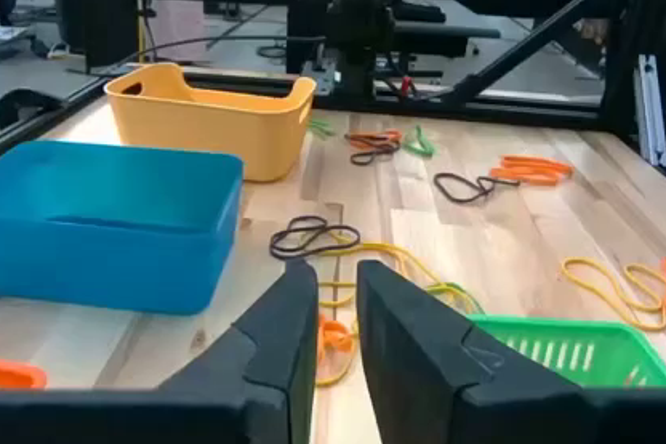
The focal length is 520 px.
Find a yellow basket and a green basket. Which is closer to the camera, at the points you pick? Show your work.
Yellow basket: at (178, 116), depth ≈ 49.5 cm
Green basket: at (597, 353), depth ≈ 26.3 cm
Compare the depths: 26.3 < 49.5
Answer: green basket
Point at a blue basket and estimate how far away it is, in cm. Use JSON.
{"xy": [71, 247], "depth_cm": 31.7}
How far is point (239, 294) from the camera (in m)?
0.365
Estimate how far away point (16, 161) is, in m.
0.406
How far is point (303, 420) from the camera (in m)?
0.069
